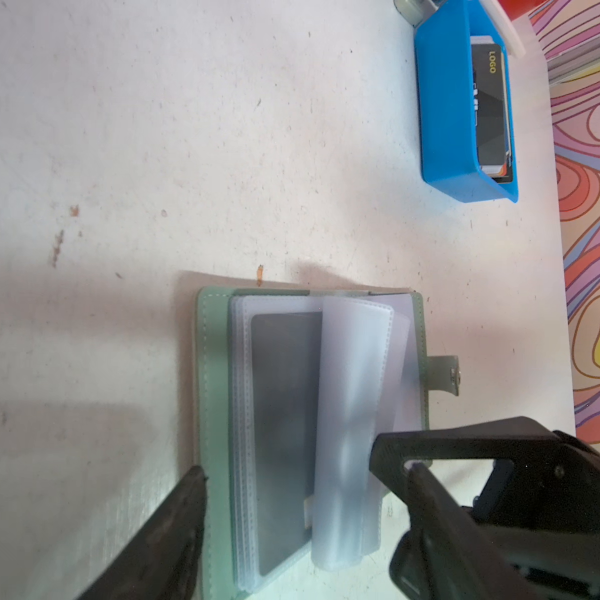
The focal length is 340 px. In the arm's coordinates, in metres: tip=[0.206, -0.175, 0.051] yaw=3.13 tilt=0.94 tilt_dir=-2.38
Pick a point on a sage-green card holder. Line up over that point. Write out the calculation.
Sage-green card holder: at (211, 395)
Spot straight below the gripper: (237, 461)
Offset right in the picture ≈ -0.009 m
Offset up in the picture ≈ 0.022 m
Picture right, in the arm's axes = (cos(yaw), sin(yaw)) = (cos(3.13), sin(3.13)) = (-1.000, 0.012)
Picture up, in the arm's axes = (-sin(yaw), cos(yaw)) = (-0.012, -1.000)
Move = offset right · picture right + offset up · picture up = -0.009 · (-1.000, 0.012) + 0.022 · (-0.012, -1.000) = (0.009, -0.022) m
Goal = tip + move = (0.206, -0.175) + (0.009, -0.022) = (0.215, -0.197) m
Distance to move = √(0.009² + (-0.022)²) = 0.024 m
Lined up to begin with (within 0.02 m)? 0.024 ≥ 0.02, so no
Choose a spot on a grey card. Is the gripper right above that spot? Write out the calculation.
Grey card: at (281, 415)
Spot straight below the gripper: (237, 461)
Offset right in the picture ≈ 0.018 m
Offset up in the picture ≈ 0.012 m
Picture right, in the arm's axes = (cos(yaw), sin(yaw)) = (cos(3.13), sin(3.13)) = (-1.000, 0.012)
Picture up, in the arm's axes = (-sin(yaw), cos(yaw)) = (-0.012, -1.000)
Move = offset right · picture right + offset up · picture up = 0.018 · (-1.000, 0.012) + 0.012 · (-0.012, -1.000) = (-0.018, -0.012) m
Goal = tip + move = (0.206, -0.175) + (-0.018, -0.012) = (0.188, -0.187) m
Distance to move = √((-0.018)² + (-0.012)²) = 0.022 m
Lined up (within 0.02 m)? 0.022 ≥ 0.02, so no
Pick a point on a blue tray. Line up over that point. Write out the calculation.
Blue tray: at (442, 104)
Spot straight below the gripper: (237, 461)
Offset right in the picture ≈ 0.148 m
Offset up in the picture ≈ 0.191 m
Picture right, in the arm's axes = (cos(yaw), sin(yaw)) = (cos(3.13), sin(3.13)) = (-1.000, 0.012)
Picture up, in the arm's axes = (-sin(yaw), cos(yaw)) = (-0.012, -1.000)
Move = offset right · picture right + offset up · picture up = 0.148 · (-1.000, 0.012) + 0.191 · (-0.012, -1.000) = (-0.150, -0.189) m
Goal = tip + move = (0.206, -0.175) + (-0.150, -0.189) = (0.056, -0.364) m
Distance to move = √((-0.150)² + (-0.189)²) = 0.241 m
Lined up to begin with (within 0.02 m)? 0.241 ≥ 0.02, so no
